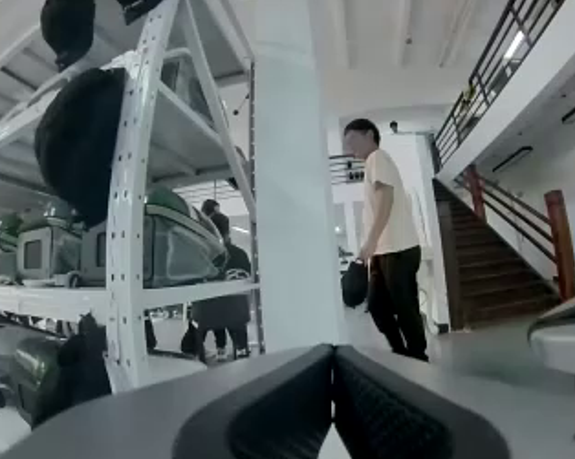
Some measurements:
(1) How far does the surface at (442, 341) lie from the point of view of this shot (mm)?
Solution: About 2183 mm.
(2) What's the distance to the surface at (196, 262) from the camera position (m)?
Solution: The depth is 0.672 m.
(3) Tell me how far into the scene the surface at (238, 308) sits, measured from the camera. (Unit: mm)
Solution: Close to 1894 mm.
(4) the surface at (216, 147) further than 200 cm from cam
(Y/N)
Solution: N.
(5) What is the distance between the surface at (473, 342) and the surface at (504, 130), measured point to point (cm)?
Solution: That's roughly 286.5 cm.
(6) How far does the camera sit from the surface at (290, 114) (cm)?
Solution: I'd say 81.9 cm.
